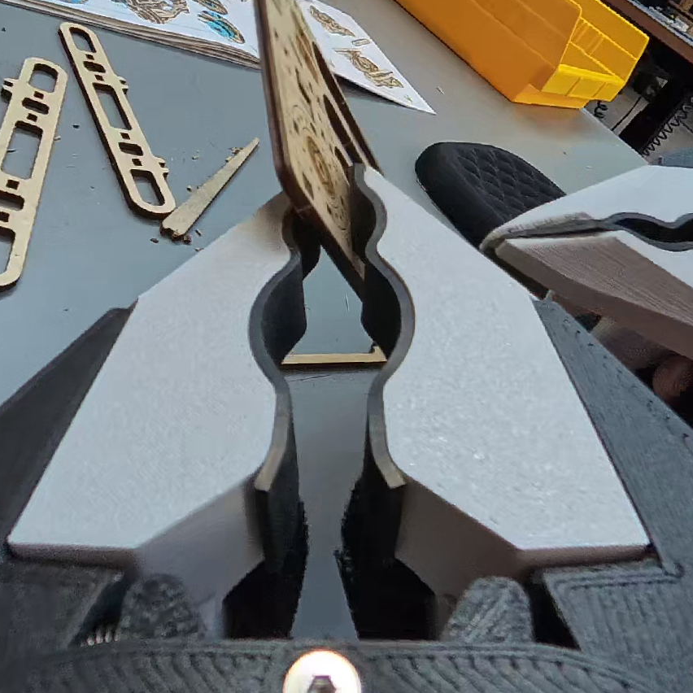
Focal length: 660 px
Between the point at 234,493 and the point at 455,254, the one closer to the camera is the point at 234,493.
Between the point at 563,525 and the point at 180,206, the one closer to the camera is the point at 563,525.
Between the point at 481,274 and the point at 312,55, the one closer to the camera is the point at 481,274.
